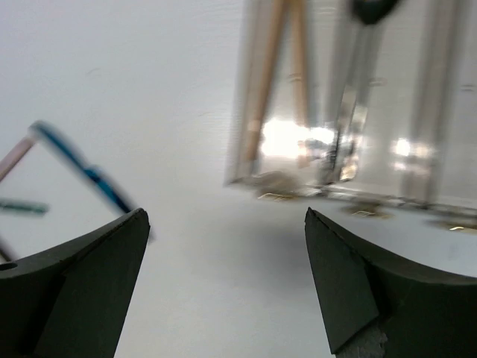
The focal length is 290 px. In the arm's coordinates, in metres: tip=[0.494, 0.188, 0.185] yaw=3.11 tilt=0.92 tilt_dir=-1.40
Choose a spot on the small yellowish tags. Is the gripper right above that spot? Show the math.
Small yellowish tags: pixel (277, 195)
Where the gripper would land: (271, 200)
Error right in the image ≈ 0.007 m
Error up in the image ≈ 0.004 m
Image right, in the arm's axes = (cos(yaw), sin(yaw)) = (cos(3.11), sin(3.11)) = (-1.000, 0.032)
Image up, in the arm's axes = (-sin(yaw), cos(yaw)) = (-0.032, -1.000)
Move = error right × image right + error up × image up = 0.007 × (-1.000, 0.032) + 0.004 × (-0.032, -1.000) = (-0.007, -0.004) m
Goal = tip + move = (0.494, 0.188) + (-0.007, -0.004) = (0.487, 0.184) m
Length of the move = √((-0.007)² + (-0.004)²) = 0.008 m
Lined up (within 0.02 m)? 0.008 < 0.02, so yes
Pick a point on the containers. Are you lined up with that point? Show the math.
Containers: pixel (417, 112)
Where the gripper would land: (271, 200)
Error right in the image ≈ 0.140 m
Error up in the image ≈ 0.087 m
Image right, in the arm's axes = (cos(yaw), sin(yaw)) = (cos(3.11), sin(3.11)) = (-1.000, 0.032)
Image up, in the arm's axes = (-sin(yaw), cos(yaw)) = (-0.032, -1.000)
Move = error right × image right + error up × image up = 0.140 × (-1.000, 0.032) + 0.087 × (-0.032, -1.000) = (-0.143, -0.083) m
Goal = tip + move = (0.494, 0.188) + (-0.143, -0.083) = (0.351, 0.105) m
Length of the move = √((-0.143)² + (-0.083)²) = 0.165 m
Lined up (within 0.02 m)? 0.165 ≥ 0.02, so no
